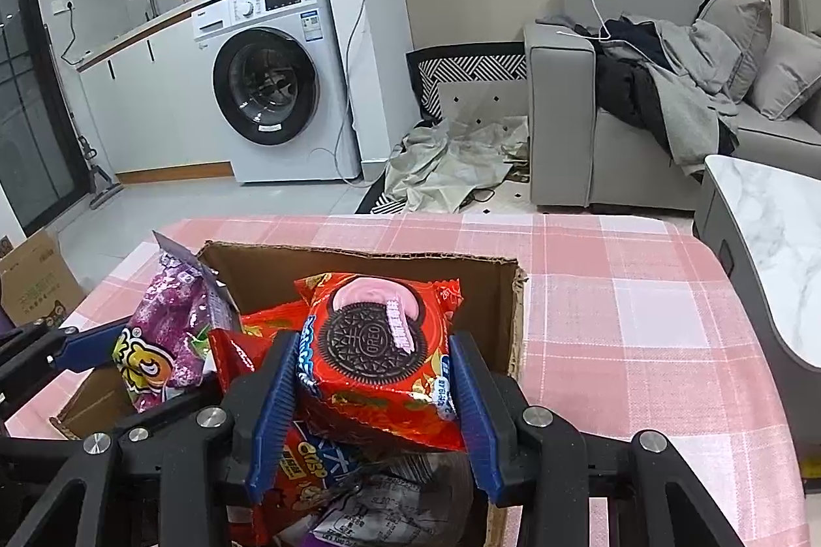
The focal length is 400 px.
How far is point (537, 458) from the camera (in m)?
0.07
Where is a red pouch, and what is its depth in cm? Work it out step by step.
Pixel: (374, 339)
Edges: (297, 362), (448, 360)
Span in the image = sqrt((448 - 297)^2 + (362 - 360)^2) = 151 px
Actual span: about 4.1 cm
Depth = focal length * actual span / span in the image = 400 * 4.1 / 151 = 10.9 cm
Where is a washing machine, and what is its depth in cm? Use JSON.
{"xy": [269, 41], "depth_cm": 160.9}
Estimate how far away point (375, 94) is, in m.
1.66
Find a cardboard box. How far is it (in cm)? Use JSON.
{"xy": [483, 288], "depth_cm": 21.7}
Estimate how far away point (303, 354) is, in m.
0.11
